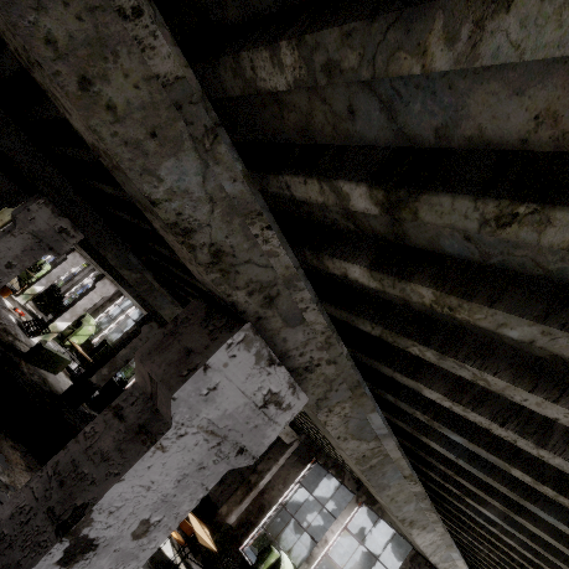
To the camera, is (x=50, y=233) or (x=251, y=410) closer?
(x=251, y=410)

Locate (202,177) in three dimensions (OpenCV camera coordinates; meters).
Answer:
(-0.35, -0.46, 1.83)

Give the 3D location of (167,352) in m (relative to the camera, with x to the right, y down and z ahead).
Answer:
(-0.64, 0.39, 2.24)

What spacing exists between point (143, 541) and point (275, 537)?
21.7 meters

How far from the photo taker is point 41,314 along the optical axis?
976 inches

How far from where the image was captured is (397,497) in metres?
4.05

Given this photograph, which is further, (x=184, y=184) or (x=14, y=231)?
(x=14, y=231)

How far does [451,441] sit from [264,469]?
9879 mm

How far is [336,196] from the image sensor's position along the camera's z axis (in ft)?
5.79

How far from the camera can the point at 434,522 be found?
470 centimetres

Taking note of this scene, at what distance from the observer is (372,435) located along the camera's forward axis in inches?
129

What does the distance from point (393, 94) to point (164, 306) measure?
7673mm

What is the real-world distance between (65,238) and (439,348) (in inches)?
266

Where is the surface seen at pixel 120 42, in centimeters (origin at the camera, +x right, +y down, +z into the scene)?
(-57, -85, 152)

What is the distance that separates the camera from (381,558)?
17247 mm

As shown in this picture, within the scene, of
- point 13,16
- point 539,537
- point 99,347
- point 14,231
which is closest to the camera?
point 13,16

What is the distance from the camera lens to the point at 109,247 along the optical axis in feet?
24.7

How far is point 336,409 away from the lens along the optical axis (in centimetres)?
295

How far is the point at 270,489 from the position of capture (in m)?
11.5

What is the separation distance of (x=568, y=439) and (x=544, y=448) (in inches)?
4.8

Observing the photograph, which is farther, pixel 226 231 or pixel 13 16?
pixel 226 231

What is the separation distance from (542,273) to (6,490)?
8874mm

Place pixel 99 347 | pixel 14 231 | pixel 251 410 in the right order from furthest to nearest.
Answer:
pixel 99 347, pixel 14 231, pixel 251 410
